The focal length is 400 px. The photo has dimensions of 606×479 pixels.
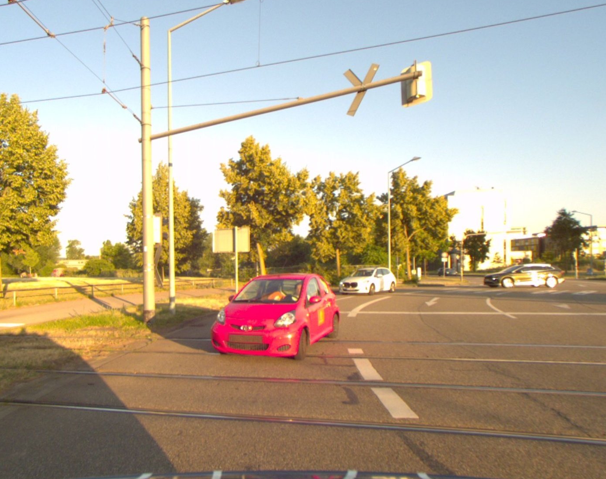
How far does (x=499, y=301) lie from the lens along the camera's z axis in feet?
63.1

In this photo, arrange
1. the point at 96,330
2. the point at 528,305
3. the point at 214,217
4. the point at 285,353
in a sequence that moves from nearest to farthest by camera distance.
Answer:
1. the point at 285,353
2. the point at 96,330
3. the point at 528,305
4. the point at 214,217

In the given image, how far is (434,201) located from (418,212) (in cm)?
167

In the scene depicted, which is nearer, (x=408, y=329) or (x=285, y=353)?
(x=285, y=353)

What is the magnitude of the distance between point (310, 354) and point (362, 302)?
11985 mm

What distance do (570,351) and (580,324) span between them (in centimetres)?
428

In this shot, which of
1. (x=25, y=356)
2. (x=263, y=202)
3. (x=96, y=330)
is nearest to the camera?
(x=25, y=356)

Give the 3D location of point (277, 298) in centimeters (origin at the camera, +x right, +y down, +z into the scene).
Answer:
(-61, 126, 858)

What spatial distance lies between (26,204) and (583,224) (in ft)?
271

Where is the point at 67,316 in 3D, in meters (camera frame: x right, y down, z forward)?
(-8.57, 2.76, 12.93)

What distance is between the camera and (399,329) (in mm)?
11069

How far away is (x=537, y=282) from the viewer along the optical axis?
31205 mm

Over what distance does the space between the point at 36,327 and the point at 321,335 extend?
28.9 ft

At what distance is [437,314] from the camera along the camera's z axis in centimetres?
1421

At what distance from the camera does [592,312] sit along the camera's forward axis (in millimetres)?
14725

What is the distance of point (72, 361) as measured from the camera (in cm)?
648

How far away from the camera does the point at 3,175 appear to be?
17549 mm

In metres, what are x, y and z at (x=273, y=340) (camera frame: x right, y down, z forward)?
(-0.52, 1.64, 6.42)

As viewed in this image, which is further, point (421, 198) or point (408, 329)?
point (421, 198)

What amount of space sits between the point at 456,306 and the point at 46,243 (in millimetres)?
18005

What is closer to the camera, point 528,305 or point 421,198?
point 528,305

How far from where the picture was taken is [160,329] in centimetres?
1026

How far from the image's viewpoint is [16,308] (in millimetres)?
14264
